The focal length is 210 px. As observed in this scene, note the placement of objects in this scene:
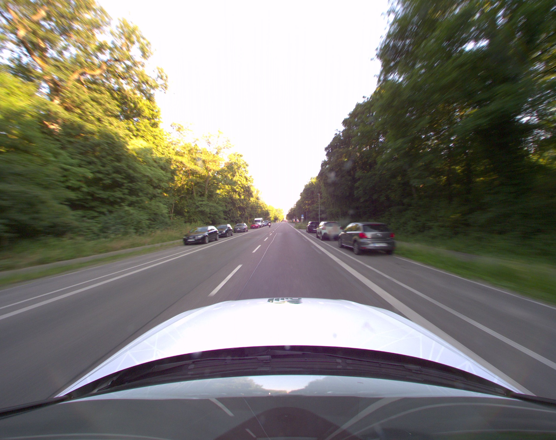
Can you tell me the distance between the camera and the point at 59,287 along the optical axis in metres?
5.62

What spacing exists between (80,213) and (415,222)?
24411 mm

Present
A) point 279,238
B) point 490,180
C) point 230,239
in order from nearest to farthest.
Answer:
point 490,180, point 279,238, point 230,239

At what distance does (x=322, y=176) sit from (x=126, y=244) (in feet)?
66.5

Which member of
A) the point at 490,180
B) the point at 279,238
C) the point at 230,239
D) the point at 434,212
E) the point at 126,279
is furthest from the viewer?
the point at 230,239

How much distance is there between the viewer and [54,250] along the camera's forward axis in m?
10.9

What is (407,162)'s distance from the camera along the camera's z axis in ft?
40.9

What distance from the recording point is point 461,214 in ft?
44.9

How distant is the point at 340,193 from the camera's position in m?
23.3

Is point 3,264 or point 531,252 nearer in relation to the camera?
point 531,252

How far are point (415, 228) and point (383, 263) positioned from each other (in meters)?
10.4

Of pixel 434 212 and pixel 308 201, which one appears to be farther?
pixel 308 201

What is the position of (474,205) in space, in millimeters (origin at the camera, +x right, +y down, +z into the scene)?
(13114, -901, 14152)

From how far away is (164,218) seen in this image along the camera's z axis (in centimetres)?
2299

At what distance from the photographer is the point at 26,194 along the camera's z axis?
34.9 feet

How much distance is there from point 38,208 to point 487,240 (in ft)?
75.9

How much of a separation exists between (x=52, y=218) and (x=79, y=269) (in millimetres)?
5499

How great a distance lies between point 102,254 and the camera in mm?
13211

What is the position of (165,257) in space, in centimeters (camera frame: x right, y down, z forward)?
(-554, 184, 992)

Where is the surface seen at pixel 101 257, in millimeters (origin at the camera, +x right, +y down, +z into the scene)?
(-9507, 2017, 10966)

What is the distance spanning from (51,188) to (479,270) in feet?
68.1

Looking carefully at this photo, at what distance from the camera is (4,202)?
8.78 meters

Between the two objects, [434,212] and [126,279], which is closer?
[126,279]
